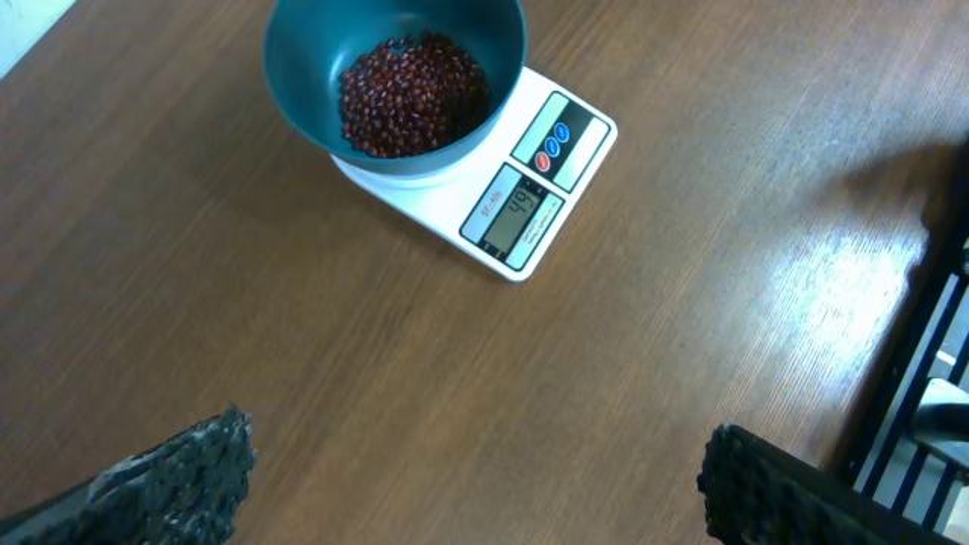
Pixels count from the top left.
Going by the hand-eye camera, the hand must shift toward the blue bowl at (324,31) up.
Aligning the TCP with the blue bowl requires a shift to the left.
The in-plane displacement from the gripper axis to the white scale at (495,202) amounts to 8mm right and 44mm down.
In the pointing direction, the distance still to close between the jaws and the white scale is 289mm.
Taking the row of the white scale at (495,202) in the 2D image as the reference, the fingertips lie below it.
